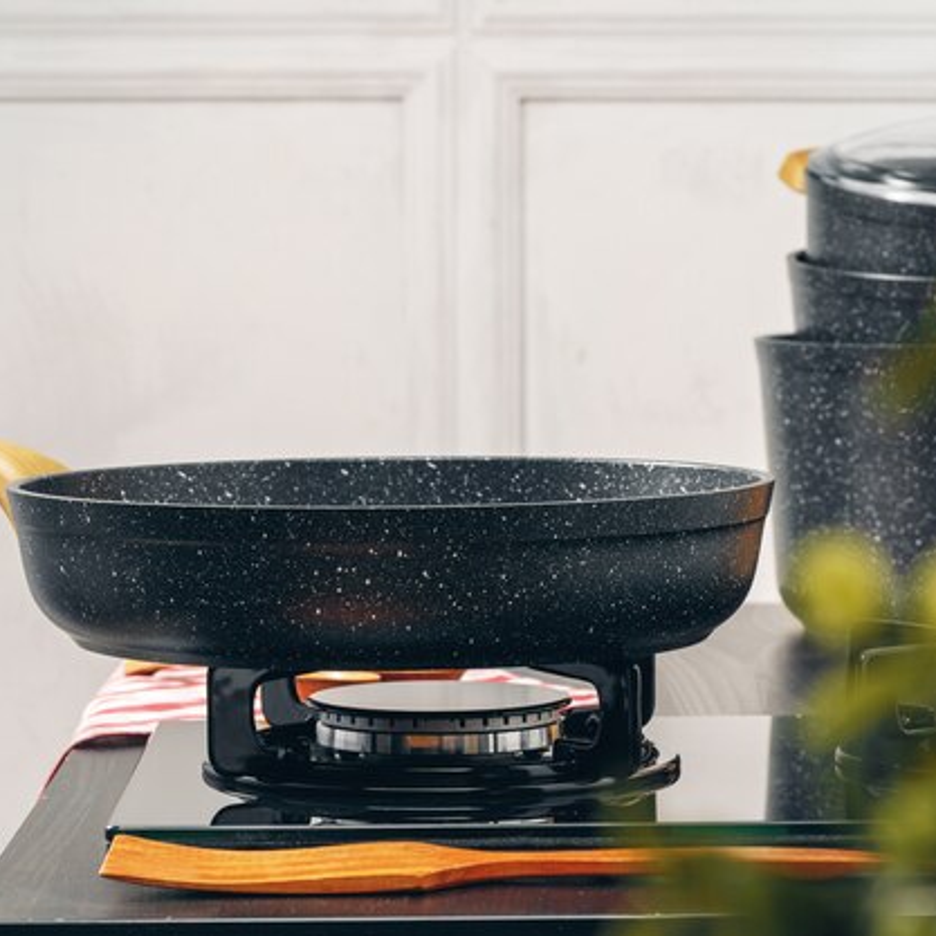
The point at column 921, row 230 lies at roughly 1.66 meters from the camera.
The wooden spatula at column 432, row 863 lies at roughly 1.04 meters from the camera.
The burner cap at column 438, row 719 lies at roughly 1.15 meters from the camera.
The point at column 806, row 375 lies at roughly 1.62 meters from the camera.
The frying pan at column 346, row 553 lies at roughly 1.08 meters from the camera.
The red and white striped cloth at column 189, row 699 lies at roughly 1.44 meters from the camera.
